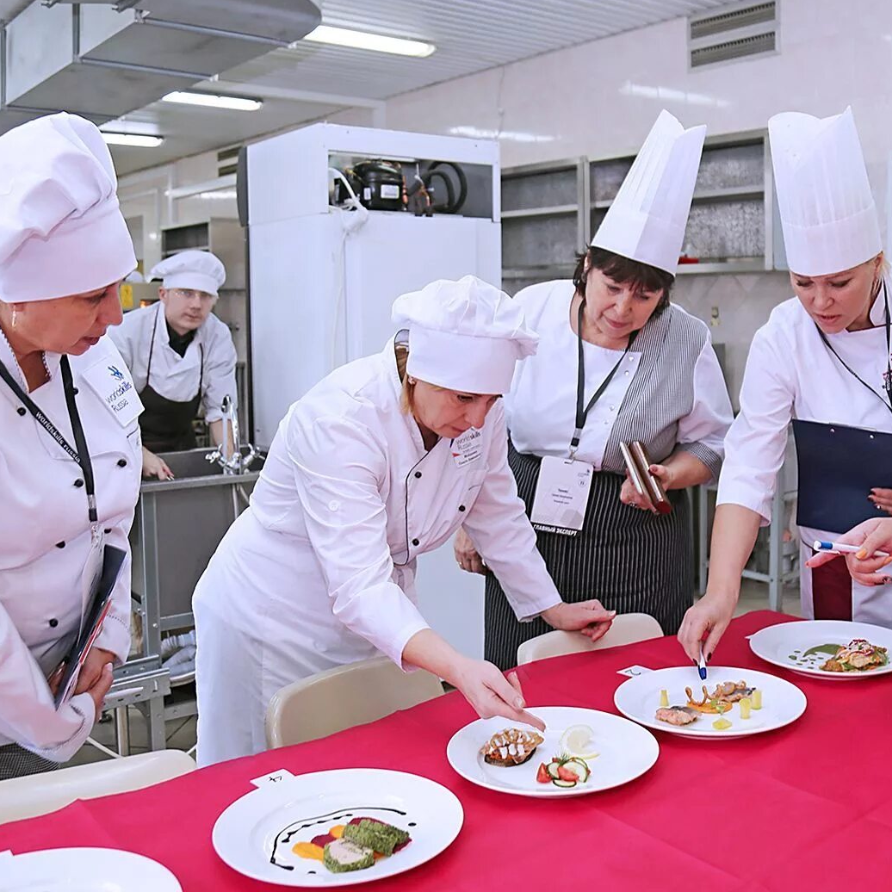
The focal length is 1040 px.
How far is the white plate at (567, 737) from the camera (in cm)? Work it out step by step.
Edge pixels: (446, 752), (659, 752)
Actual span ≈ 30.7 cm
Apparent span = 659 − 446 = 213 px
Depth = focal length × actual span / apparent span = 1040 × 30.7 / 213 = 149.9 cm
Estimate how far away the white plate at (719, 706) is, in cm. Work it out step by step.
Edge pixels: (613, 701), (807, 701)
Actual span ≈ 32.2 cm
Apparent span = 807 − 613 = 194 px
Depth = focal length × actual span / apparent span = 1040 × 32.2 / 194 = 172.6 cm
